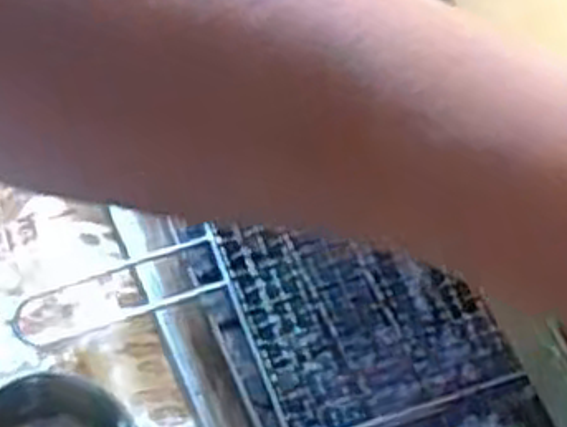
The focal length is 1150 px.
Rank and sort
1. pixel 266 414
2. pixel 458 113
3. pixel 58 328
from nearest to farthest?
pixel 458 113 < pixel 266 414 < pixel 58 328

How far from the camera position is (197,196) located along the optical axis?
286 mm

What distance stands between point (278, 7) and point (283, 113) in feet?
0.077

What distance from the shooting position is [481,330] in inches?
28.82

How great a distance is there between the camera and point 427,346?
73.5 cm

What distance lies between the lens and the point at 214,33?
10.03 inches

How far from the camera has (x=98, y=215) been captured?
0.955 metres

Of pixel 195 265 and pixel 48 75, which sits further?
pixel 195 265

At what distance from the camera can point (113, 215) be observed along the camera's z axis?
949mm

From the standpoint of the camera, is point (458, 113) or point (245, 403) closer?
point (458, 113)

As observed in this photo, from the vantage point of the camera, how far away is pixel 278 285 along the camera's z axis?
745 mm

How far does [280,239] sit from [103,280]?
22.6 cm

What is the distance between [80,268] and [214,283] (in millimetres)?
241

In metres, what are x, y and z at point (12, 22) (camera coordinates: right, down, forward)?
(-0.063, -0.045, 0.268)

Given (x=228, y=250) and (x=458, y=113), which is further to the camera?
(x=228, y=250)

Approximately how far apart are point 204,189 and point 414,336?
1.557ft

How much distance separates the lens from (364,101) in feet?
0.795

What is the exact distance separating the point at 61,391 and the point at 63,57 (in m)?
0.622

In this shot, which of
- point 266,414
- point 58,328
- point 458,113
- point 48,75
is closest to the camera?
point 458,113

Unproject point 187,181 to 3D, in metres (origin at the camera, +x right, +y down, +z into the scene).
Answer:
(-0.023, -0.008, 0.280)

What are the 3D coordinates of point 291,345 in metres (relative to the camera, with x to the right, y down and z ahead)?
(0.005, 0.084, 0.734)

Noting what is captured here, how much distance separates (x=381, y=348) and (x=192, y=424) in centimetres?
20.7

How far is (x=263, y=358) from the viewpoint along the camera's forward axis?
0.728 meters
